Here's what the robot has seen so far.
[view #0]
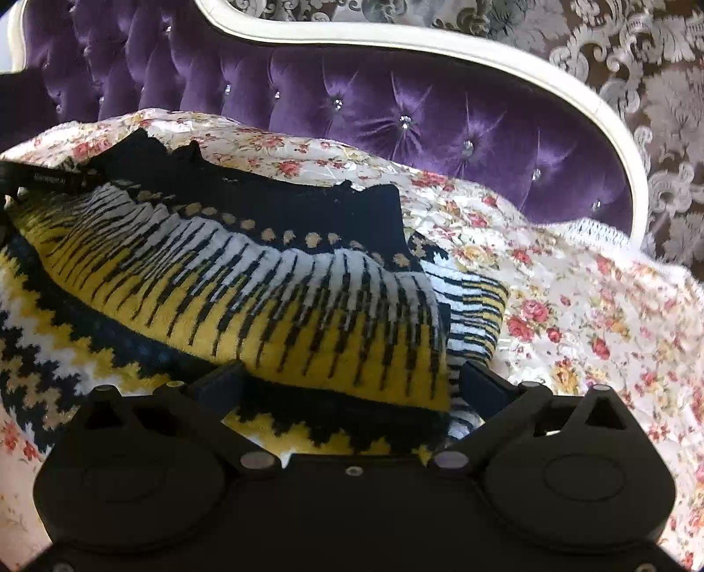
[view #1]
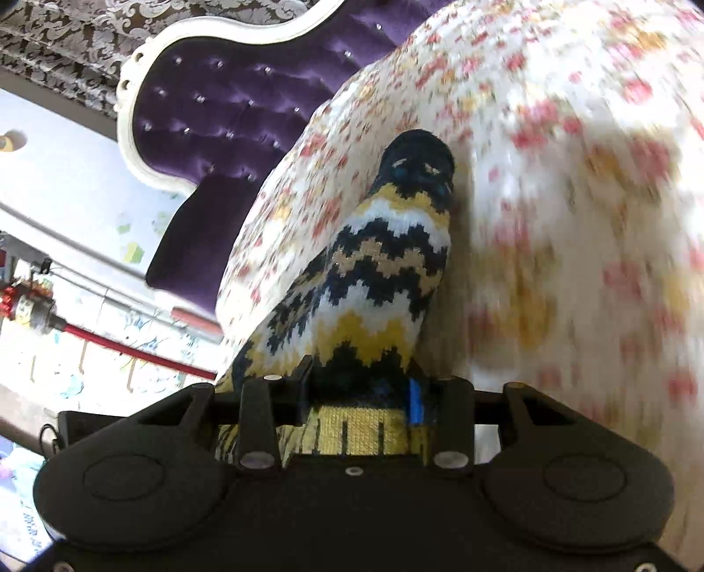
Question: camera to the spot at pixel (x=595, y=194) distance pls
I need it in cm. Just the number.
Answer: 11.8

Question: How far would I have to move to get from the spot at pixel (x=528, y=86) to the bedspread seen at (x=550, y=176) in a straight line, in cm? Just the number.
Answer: 9.0

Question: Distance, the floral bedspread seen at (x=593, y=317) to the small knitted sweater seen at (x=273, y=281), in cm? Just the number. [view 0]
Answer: 25.2

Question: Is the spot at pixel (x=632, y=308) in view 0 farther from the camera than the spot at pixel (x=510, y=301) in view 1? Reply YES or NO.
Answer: YES

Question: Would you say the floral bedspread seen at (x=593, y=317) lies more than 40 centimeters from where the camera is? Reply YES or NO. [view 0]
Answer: NO

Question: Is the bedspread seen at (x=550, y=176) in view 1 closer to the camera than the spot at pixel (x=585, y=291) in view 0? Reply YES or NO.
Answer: YES

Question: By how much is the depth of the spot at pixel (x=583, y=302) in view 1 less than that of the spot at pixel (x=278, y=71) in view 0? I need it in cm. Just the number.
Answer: 26.0

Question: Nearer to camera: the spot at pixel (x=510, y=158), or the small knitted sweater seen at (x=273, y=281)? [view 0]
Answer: small knitted sweater seen at (x=273, y=281)

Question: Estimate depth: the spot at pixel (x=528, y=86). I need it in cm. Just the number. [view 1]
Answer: 17.3

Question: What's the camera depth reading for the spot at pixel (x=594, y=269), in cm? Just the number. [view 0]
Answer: 28.7

